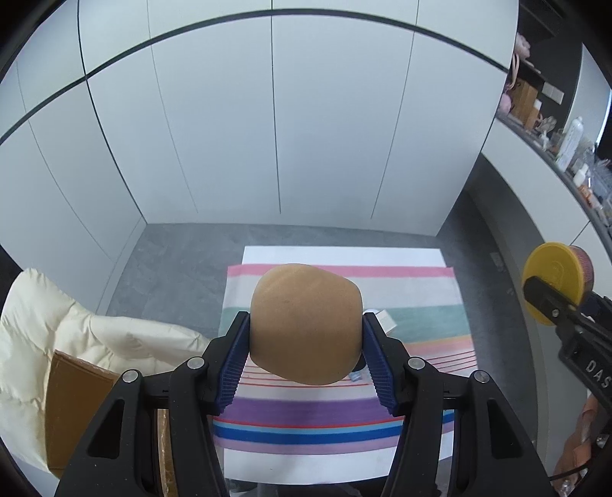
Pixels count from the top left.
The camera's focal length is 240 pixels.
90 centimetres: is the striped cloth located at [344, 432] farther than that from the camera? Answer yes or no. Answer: No
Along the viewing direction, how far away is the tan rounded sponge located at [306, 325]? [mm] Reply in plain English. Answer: The tan rounded sponge located at [306, 325] lies at roughly 107 millimetres from the camera.
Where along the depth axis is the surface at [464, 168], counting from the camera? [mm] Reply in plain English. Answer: The depth of the surface at [464, 168] is 853 millimetres.
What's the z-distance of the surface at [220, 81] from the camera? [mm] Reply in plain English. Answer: In this image, the depth of the surface at [220, 81] is roughly 636 millimetres.
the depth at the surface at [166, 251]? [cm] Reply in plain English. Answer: The surface at [166, 251] has a depth from the camera of 115.1 centimetres.
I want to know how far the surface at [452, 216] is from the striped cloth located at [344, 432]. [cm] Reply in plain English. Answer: The segment joining the surface at [452, 216] and the striped cloth located at [344, 432] has a length of 150.8 centimetres.
